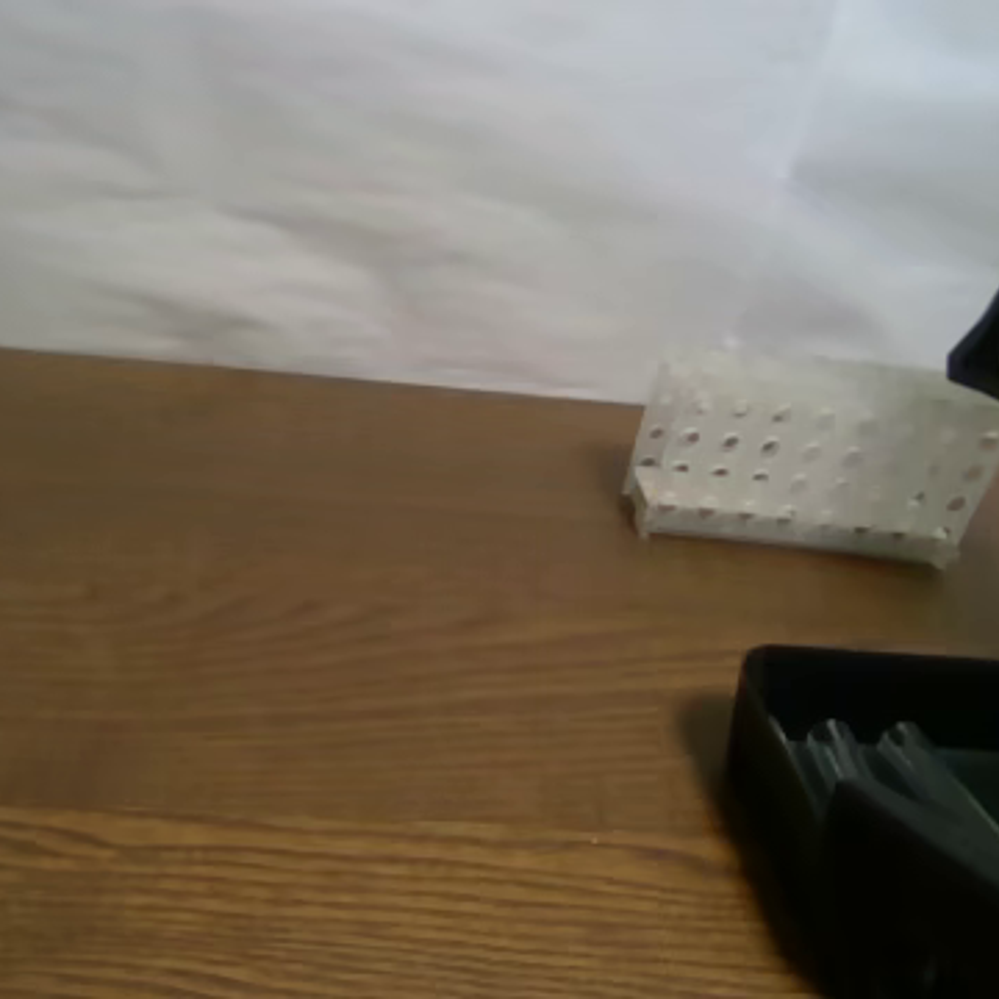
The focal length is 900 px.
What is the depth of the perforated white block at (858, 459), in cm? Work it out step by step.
Actual size ~ 19.1 cm
Opposite edges: (638, 437), (994, 474)
Size in pixels = sqrt((994 - 638)**2 + (474 - 437)**2) = 358 px
Depth = focal length * actual size / size in pixels = 900 * 19.1 / 358 = 48.0 cm
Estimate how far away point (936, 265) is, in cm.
60.3
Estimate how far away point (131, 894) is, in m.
0.273
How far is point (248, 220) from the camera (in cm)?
57.6
